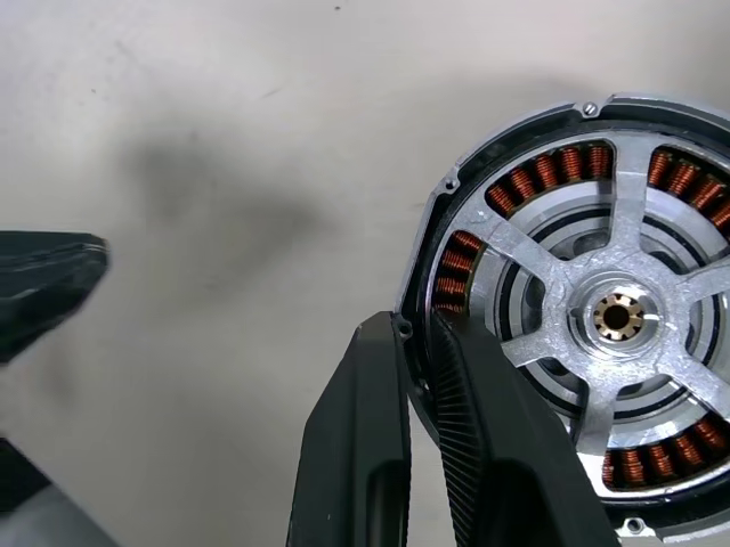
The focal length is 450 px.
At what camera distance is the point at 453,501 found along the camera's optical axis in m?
0.07

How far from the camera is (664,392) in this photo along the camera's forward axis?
0.288 feet

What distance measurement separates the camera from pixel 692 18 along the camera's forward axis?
0.13 metres

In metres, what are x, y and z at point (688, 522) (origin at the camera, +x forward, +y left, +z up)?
(0.082, -0.061, -0.046)

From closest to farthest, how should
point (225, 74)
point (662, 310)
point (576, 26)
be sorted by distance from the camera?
1. point (662, 310)
2. point (576, 26)
3. point (225, 74)

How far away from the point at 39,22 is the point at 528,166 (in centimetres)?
22.7

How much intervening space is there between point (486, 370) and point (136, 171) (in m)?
0.17

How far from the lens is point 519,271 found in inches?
3.73

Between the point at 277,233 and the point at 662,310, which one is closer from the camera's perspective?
the point at 662,310

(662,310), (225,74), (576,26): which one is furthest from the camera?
(225,74)

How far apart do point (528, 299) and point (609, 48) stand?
0.09 m

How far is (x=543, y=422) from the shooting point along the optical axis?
2.48 inches

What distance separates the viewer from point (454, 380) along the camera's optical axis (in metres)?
0.07

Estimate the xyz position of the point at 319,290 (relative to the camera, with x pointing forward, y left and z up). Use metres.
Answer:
(0.151, 0.013, -0.005)

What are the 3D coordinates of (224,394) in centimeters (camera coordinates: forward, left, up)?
(15.3, 4.6, -4.1)

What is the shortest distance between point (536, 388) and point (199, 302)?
118 mm

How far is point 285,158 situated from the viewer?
0.16 m

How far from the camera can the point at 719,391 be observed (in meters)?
0.08

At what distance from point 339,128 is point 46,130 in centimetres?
13.4

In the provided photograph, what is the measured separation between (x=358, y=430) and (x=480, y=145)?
65 mm

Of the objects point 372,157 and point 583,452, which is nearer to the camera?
point 583,452

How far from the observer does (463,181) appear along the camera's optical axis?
0.321 feet

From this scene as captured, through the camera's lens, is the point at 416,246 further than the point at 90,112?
No
